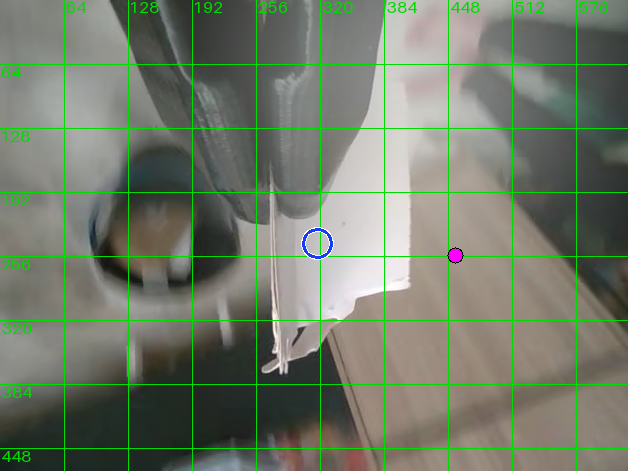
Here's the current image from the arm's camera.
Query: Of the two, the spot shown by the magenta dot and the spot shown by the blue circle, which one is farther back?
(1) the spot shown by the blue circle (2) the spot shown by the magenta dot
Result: (2)
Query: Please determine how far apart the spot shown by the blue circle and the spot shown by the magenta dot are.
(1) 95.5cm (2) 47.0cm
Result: (1)
